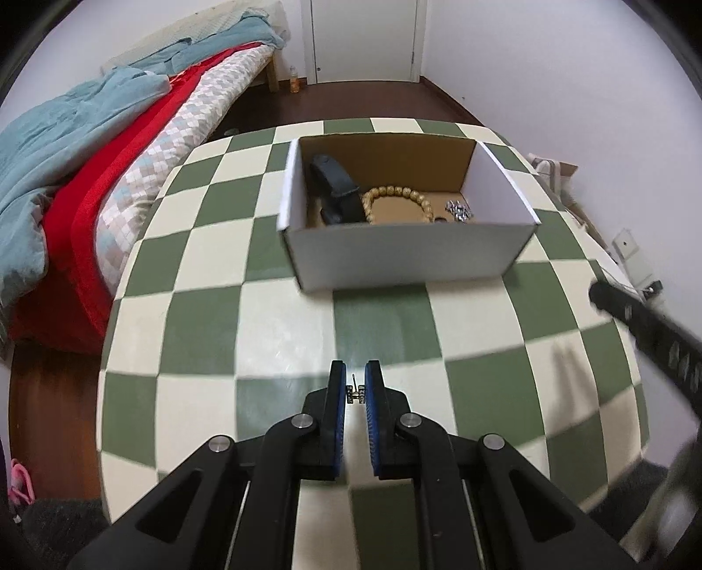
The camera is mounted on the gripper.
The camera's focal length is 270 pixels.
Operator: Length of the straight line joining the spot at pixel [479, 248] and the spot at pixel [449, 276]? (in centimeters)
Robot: About 3.8 centimeters.
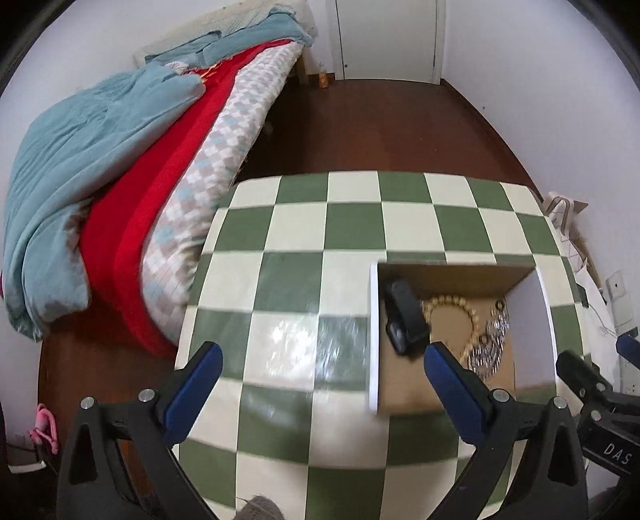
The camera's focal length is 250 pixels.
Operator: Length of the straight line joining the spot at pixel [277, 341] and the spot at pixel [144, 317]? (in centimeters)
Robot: About 23.0 centimeters.
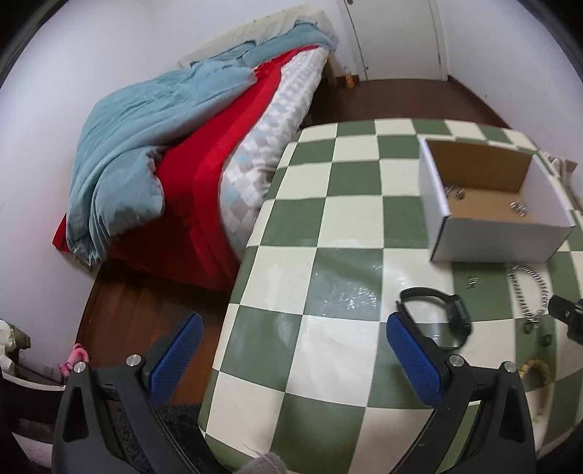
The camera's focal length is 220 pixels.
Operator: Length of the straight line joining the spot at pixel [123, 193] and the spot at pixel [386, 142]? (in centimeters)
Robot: About 48.4 centimeters.
